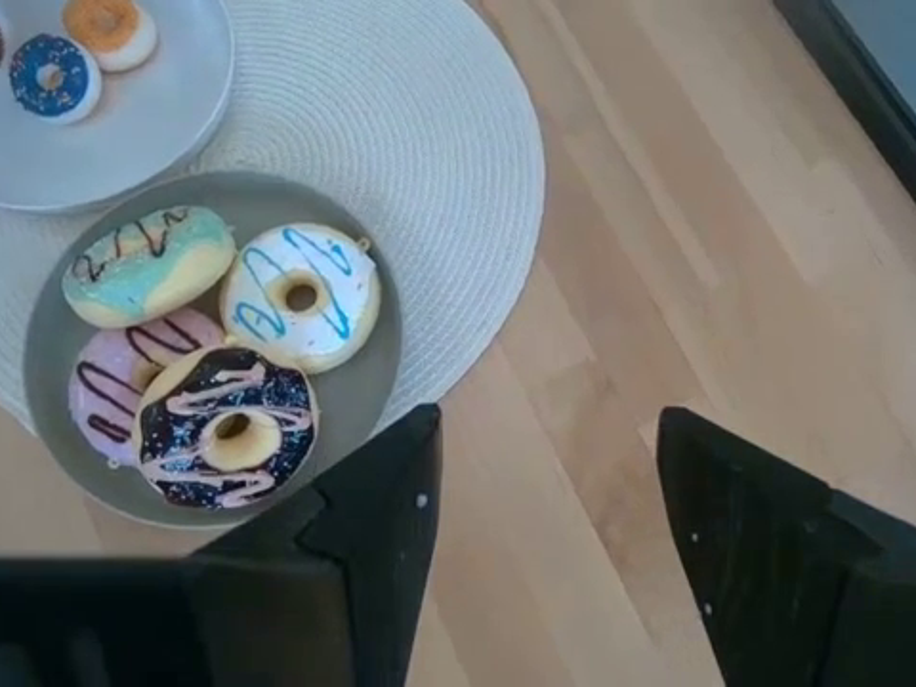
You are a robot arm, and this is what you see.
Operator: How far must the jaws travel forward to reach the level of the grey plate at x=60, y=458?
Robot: 0.168 metres.
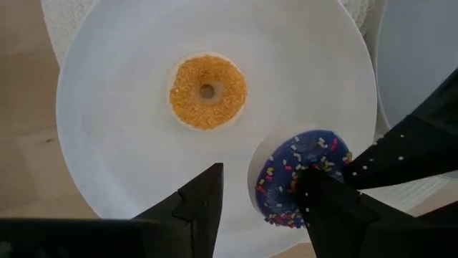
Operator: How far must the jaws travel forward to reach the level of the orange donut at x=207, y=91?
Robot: 0.038 metres.
